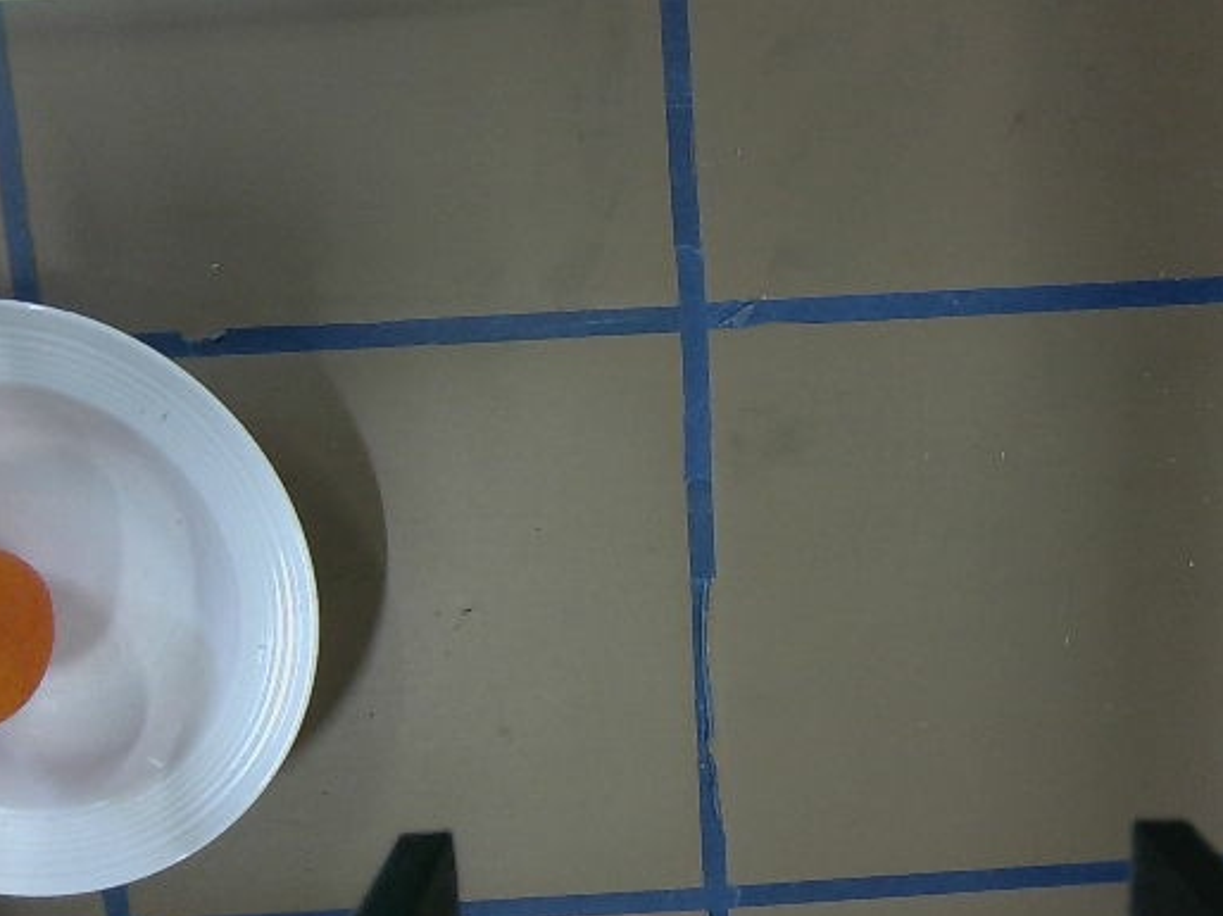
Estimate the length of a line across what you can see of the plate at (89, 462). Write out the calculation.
Physical span: about 20.7 cm
Edges: (128, 336), (128, 881)
Apparent span = 881 - 336 = 545 px
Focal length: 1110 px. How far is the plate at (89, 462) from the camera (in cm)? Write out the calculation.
Distance = focal length * physical span / apparent span = 1110 * 20.7 / 545 = 42.2 cm
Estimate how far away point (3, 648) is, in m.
0.385
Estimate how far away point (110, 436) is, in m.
0.400
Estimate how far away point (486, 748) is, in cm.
44.5
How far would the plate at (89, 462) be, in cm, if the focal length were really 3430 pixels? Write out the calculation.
Distance = focal length * physical span / apparent span = 3430 * 20.7 / 545 = 130.3 cm
